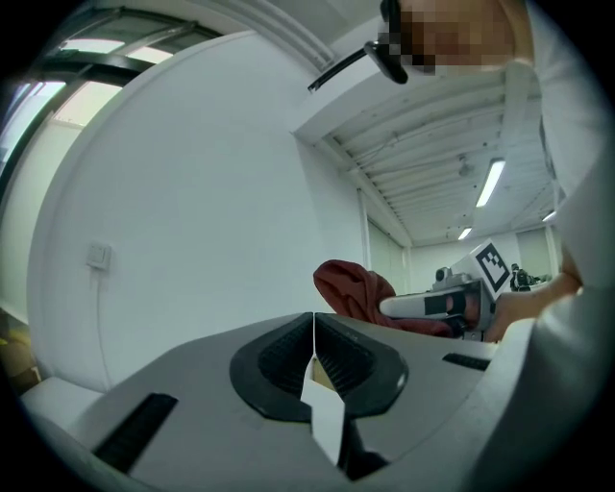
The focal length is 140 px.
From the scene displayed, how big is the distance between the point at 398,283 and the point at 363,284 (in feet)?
12.719

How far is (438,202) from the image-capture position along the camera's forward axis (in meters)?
1.996

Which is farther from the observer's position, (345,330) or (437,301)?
(437,301)

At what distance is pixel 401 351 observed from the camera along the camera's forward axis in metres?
0.049

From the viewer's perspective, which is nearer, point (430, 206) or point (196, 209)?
point (196, 209)

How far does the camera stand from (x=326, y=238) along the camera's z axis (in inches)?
42.48

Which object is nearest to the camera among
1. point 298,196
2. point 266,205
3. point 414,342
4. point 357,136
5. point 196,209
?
point 414,342

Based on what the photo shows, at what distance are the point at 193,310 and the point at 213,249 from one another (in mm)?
255

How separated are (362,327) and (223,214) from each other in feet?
2.204

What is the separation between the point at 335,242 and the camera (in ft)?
3.825

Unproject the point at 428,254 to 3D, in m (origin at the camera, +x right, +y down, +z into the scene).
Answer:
(3.765, 0.314, 3.874)

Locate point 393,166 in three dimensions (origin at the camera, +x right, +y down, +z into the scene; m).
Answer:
(1.012, -0.945, 1.495)

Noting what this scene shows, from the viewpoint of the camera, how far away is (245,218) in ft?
2.136

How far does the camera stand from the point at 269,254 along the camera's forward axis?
2.351 ft

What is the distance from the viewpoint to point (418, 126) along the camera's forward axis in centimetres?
94.4

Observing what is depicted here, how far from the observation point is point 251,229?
665 millimetres

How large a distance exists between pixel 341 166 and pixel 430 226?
120.02 inches

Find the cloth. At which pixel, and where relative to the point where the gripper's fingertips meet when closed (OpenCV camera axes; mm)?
(355, 293), offset (45, 5, 53)
